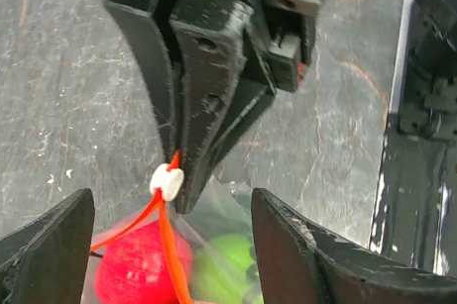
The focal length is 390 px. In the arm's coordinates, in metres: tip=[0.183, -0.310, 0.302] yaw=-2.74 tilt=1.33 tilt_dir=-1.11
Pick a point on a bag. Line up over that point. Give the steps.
Bag: pixel (167, 298)
Spot straight below the gripper: (230, 278)
Offset right in the image: about -0.037 m
Offset up in the image: about -0.027 m
Image right, in the arm's axes = (cos(yaw), sin(yaw)) = (cos(-2.74), sin(-2.74)) = (-0.920, -0.391)
Image up, in the arm's axes = (-sin(yaw), cos(yaw)) = (0.391, -0.920)
Move = offset right * image right + offset up * image up = -0.037 * (-0.920, -0.391) + (-0.027) * (0.391, -0.920) = (0.023, 0.039) m
Target = tip + move = (0.183, -0.310) + (0.023, 0.039) = (0.206, -0.271) m
Length of the move = sqrt(0.023^2 + 0.039^2) = 0.045 m
Lined up before the move (within 0.02 m)? 0.045 >= 0.02, so no
